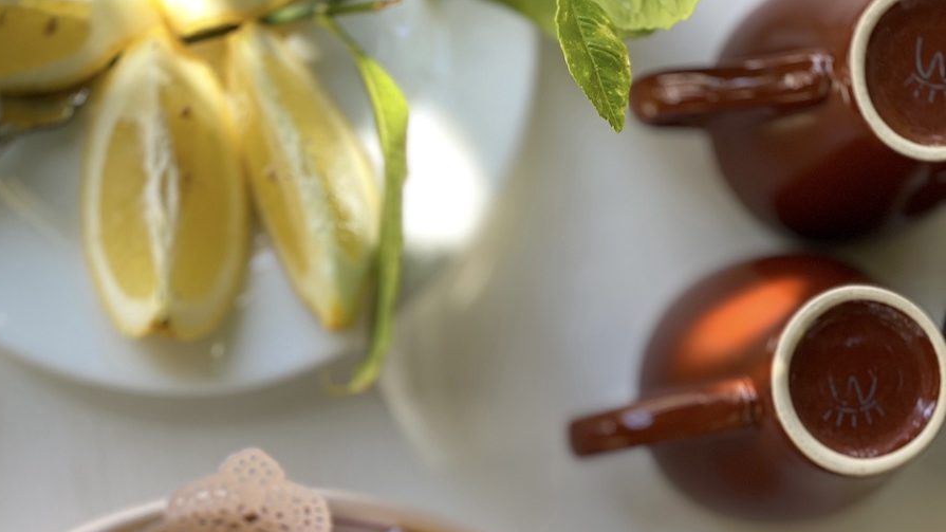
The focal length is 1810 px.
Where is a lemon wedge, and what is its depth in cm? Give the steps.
Position in the image: (163, 194)
Opposite edges: (158, 36), (170, 334)
Span in the image = √((170 − 158)² + (334 − 36)²) = 298 px
Physical span ≈ 7.7 cm
Depth = focal length × physical span / span in the image = 1810 × 7.7 / 298 = 46.8 cm
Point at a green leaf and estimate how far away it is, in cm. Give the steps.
Position in the image: (390, 203)
Opposite edges: (338, 24), (375, 379)
Span in the image = √((375 − 338)² + (379 − 24)²) = 357 px
Physical span ≈ 8.8 cm
Depth = focal length × physical span / span in the image = 1810 × 8.8 / 357 = 44.6 cm
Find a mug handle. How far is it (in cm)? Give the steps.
Position in the image: (731, 88)
Opposite edges: (630, 106), (830, 75)
Span in the image = √((830 − 630)² + (106 − 75)²) = 202 px
Physical span ≈ 4.9 cm
Depth = focal length × physical span / span in the image = 1810 × 4.9 / 202 = 43.9 cm
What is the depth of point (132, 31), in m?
0.47
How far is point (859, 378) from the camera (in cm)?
43.5
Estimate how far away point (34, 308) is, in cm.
47.3
